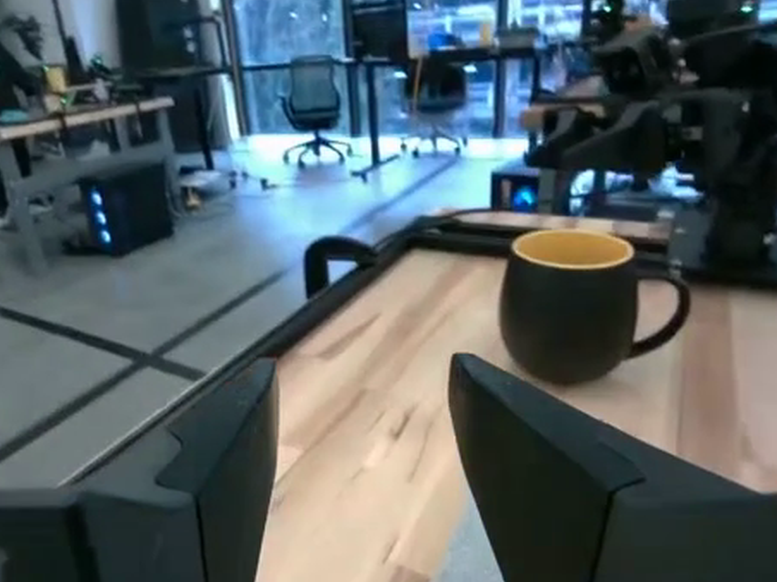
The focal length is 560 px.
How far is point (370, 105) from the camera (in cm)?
405.7
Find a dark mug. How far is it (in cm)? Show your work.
Position in the image: (573, 275)
Edge pixels: (501, 307), (690, 307)
Apparent size = 690 - 501 = 189 px
True size ≈ 14.5 cm
Distance = focal length * true size / apparent size = 560 * 14.5 / 189 = 43.0 cm
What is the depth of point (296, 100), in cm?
430.9
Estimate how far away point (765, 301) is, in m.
0.540
